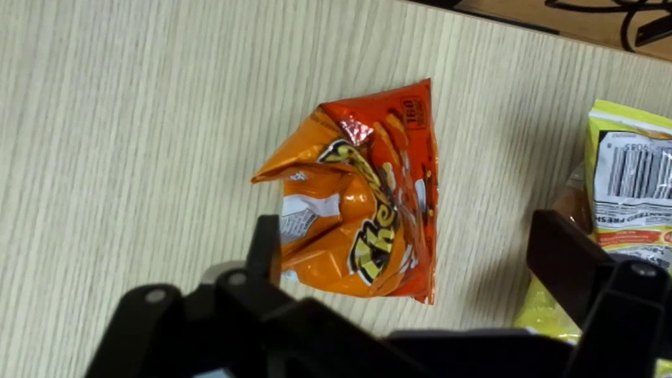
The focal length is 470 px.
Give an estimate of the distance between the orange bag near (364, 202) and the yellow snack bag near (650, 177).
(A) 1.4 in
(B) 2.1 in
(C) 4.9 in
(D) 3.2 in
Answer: (C) 4.9 in
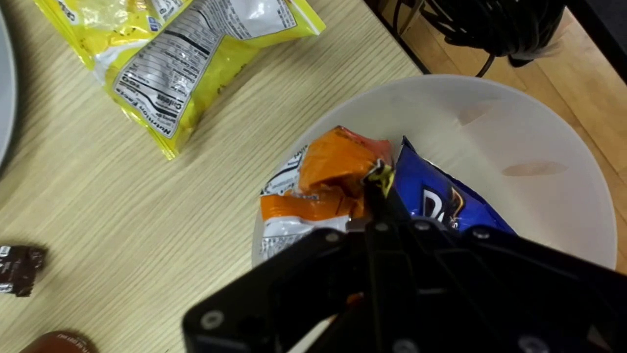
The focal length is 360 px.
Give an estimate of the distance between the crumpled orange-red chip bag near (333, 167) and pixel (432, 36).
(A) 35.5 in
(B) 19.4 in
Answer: (A) 35.5 in
